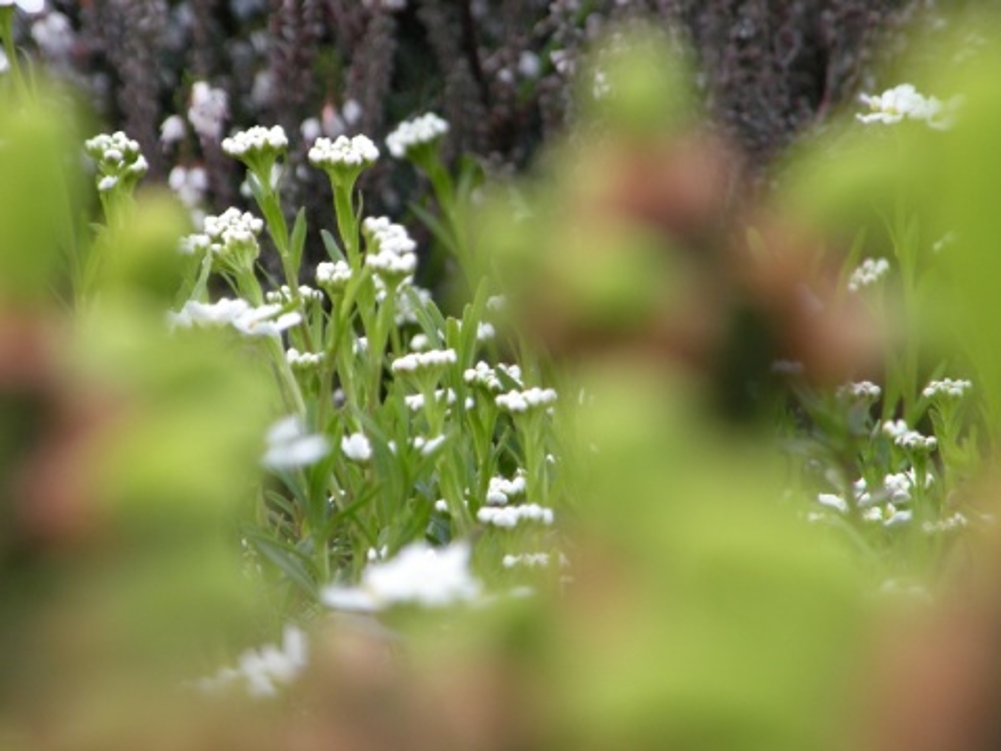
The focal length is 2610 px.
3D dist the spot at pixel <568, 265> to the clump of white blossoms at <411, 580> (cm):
12.4
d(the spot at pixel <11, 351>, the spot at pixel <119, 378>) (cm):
2.4
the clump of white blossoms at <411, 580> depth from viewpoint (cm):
66.5
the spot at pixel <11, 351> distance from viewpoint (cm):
57.1
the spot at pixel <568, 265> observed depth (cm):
57.5
